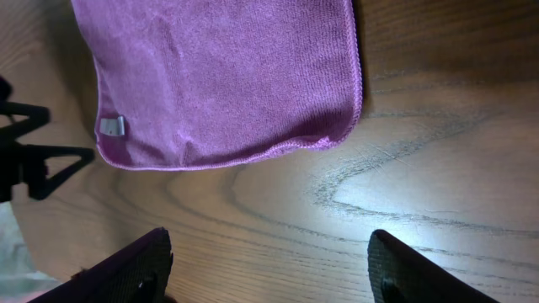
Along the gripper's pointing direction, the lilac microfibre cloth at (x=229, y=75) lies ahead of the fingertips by 0.147 m.
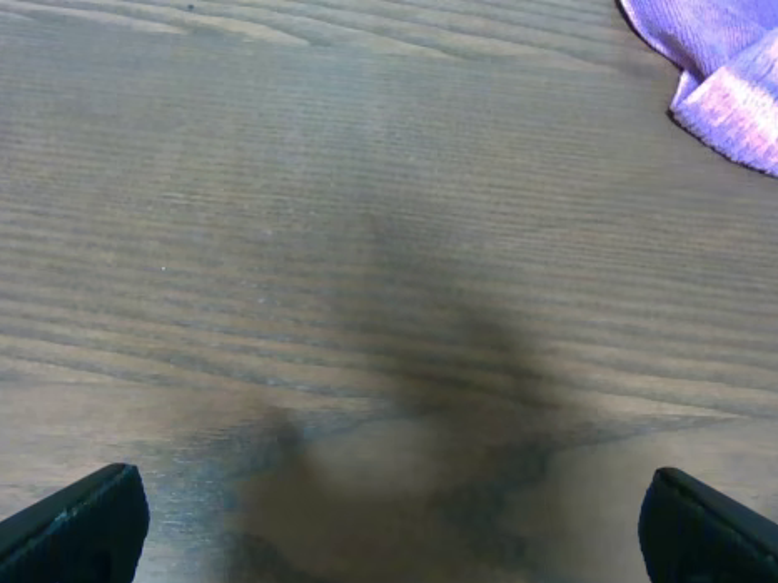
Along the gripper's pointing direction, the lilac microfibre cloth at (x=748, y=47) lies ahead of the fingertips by 0.212 m.
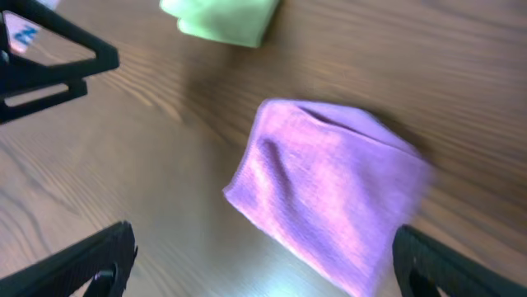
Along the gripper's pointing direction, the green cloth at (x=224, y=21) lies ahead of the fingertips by 0.316 m.
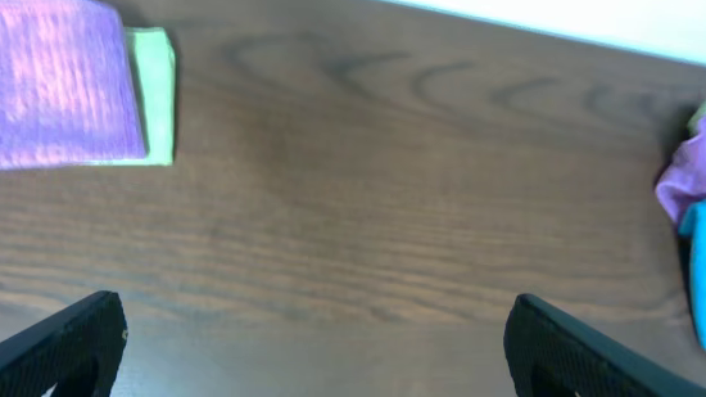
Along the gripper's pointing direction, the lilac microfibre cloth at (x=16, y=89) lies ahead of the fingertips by 0.223 m.
